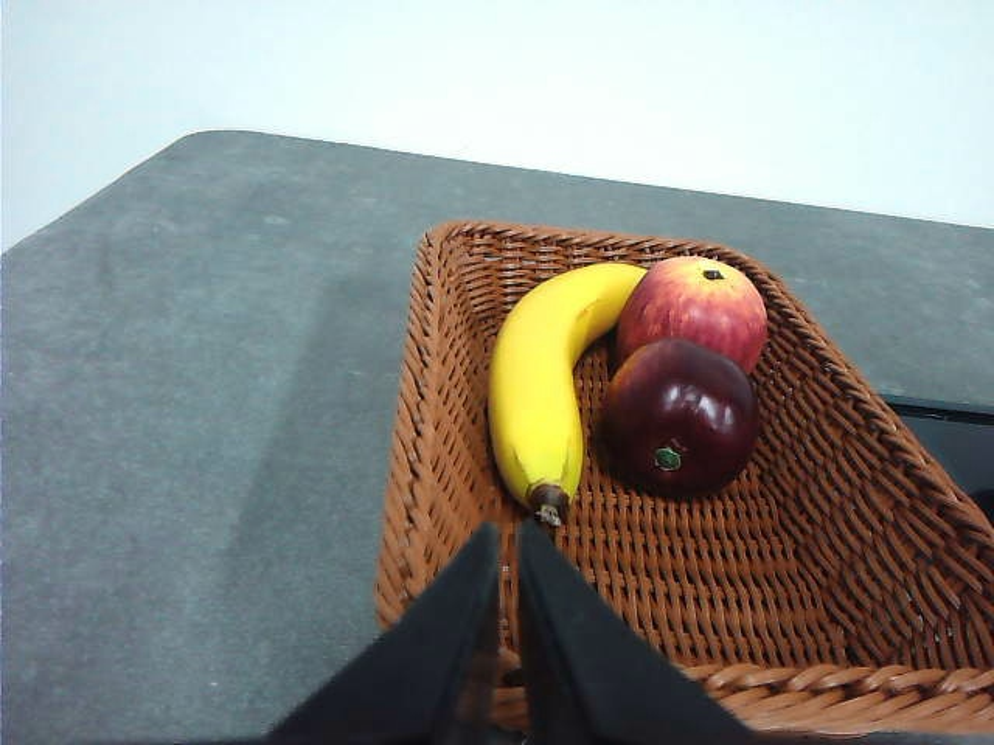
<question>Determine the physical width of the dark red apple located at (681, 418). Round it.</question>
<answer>6cm</answer>
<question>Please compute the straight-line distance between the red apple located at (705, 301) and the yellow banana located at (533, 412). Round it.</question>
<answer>10cm</answer>
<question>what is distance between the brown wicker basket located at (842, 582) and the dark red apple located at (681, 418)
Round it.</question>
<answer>8cm</answer>
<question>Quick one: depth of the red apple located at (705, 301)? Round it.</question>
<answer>32cm</answer>
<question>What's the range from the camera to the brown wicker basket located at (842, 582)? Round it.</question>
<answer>26cm</answer>
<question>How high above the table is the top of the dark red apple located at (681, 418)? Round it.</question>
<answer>7cm</answer>
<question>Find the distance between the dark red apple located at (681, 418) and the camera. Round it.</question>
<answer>27cm</answer>
